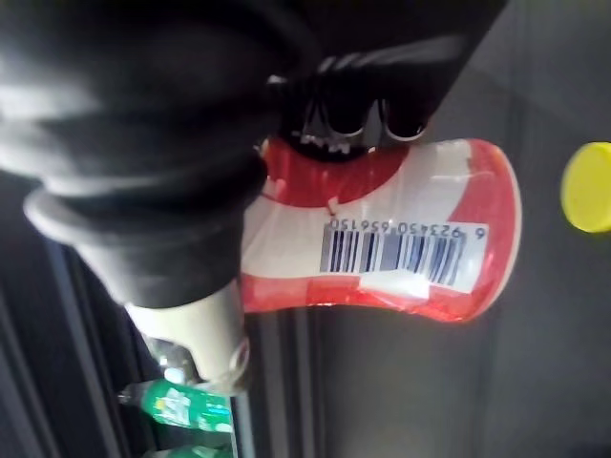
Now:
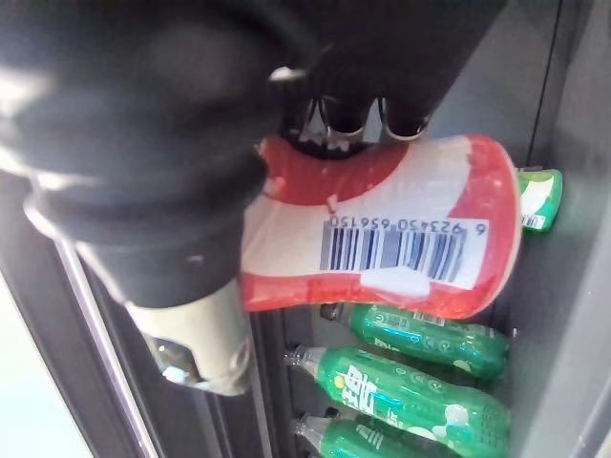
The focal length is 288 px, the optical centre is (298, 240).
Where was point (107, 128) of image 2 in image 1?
on the gripper
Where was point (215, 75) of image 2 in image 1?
on the gripper
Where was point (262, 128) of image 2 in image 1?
on the gripper
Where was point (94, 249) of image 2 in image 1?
on the gripper
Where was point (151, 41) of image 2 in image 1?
on the gripper
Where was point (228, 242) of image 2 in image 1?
on the gripper
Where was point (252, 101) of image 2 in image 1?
on the gripper
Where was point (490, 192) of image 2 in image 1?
moved
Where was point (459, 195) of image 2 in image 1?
moved
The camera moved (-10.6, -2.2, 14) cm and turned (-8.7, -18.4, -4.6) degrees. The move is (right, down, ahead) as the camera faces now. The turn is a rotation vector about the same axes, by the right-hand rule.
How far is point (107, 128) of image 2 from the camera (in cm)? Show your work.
Match in image 1: it moves with the camera, so can't triangulate
Depth by eye ~ 3.9 cm
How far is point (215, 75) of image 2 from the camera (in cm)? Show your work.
Match in image 1: it moves with the camera, so can't triangulate
Depth by eye ~ 4.1 cm
